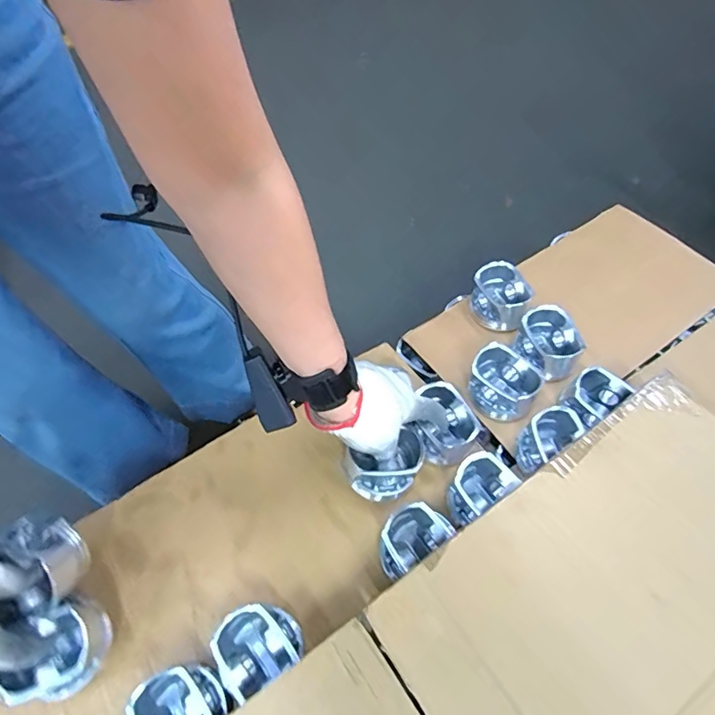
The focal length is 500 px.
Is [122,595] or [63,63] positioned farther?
[122,595]

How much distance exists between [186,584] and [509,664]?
0.298m

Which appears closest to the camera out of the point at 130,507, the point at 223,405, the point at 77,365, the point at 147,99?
the point at 147,99

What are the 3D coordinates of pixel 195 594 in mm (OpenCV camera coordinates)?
(-154, 226, 474)

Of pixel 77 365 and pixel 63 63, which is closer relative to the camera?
pixel 63 63

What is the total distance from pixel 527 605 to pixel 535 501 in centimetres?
8.5

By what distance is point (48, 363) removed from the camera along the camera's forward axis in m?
0.530

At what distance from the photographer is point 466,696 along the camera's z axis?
373 mm

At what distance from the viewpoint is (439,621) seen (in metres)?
0.396

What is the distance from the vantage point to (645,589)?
40.7cm

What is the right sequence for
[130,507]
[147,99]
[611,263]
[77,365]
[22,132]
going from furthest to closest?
1. [611,263]
2. [77,365]
3. [130,507]
4. [22,132]
5. [147,99]

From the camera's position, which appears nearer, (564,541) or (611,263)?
(564,541)

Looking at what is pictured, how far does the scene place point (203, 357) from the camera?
67.7cm

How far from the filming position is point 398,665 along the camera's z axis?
1.267 ft

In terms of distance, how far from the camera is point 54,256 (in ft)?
1.575

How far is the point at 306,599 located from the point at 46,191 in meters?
0.434

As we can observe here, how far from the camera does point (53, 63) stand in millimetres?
404

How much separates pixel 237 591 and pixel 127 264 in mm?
341

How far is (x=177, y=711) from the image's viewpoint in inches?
16.64

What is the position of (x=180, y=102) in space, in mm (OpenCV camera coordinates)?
(-85, -122, 237)

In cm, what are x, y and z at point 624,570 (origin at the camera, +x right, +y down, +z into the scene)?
(22.2, 17.7, 41.4)

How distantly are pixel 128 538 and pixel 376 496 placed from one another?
0.255 m

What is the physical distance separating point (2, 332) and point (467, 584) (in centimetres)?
48.6
